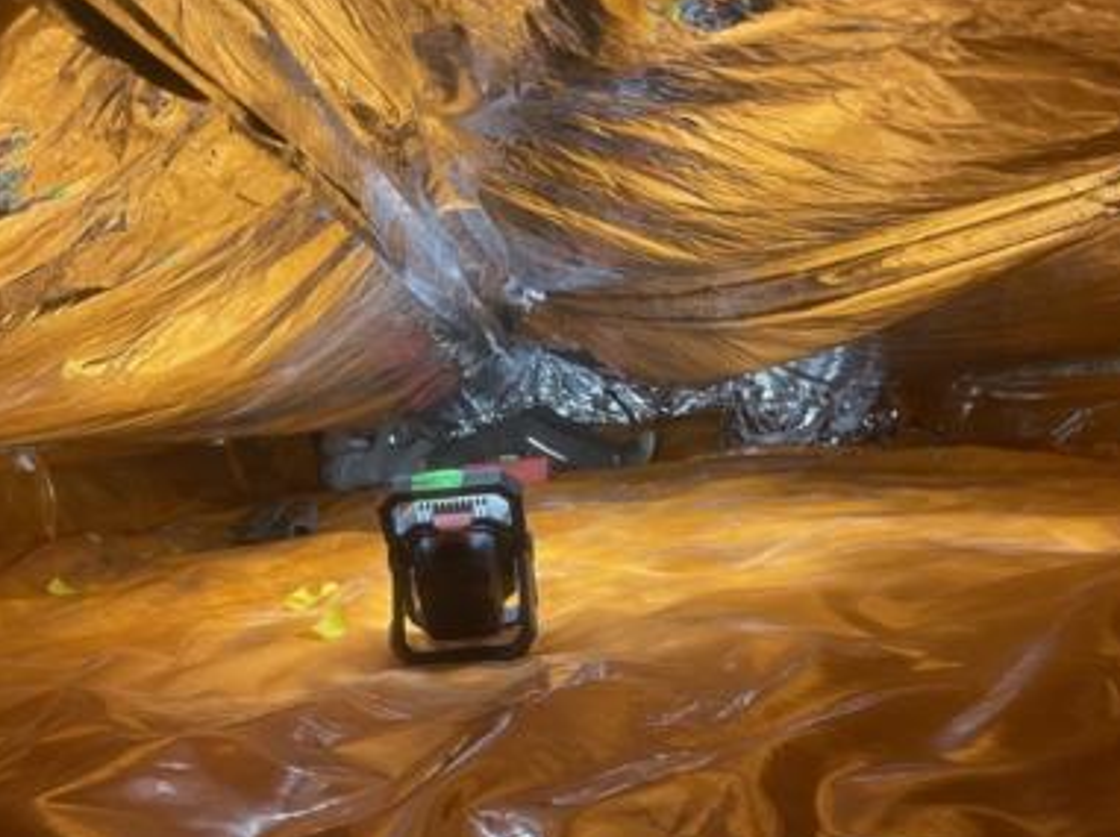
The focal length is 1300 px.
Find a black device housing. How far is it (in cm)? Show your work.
Pixel: (460, 574)
Edges: (451, 474), (468, 659)
Apparent size = sqrt((468 - 451)**2 + (659 - 474)**2) = 186 px
True size ~ 23.0 cm
Distance from the camera = focal length * true size / apparent size = 1300 * 23.0 / 186 = 160.8 cm
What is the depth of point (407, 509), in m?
1.598
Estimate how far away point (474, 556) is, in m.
1.603
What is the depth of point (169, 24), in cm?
123.9
